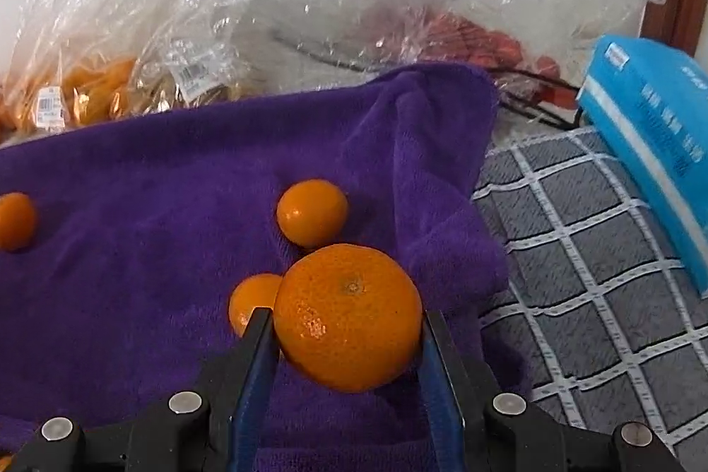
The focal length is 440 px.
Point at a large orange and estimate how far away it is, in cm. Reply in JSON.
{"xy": [348, 308], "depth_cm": 10.1}
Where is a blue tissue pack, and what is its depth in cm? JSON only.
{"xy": [675, 167], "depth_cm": 17.4}
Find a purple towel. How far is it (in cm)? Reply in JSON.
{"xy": [101, 321], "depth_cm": 18.9}
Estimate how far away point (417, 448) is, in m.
0.115
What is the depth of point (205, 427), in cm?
7.1
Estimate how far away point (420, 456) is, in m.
0.113
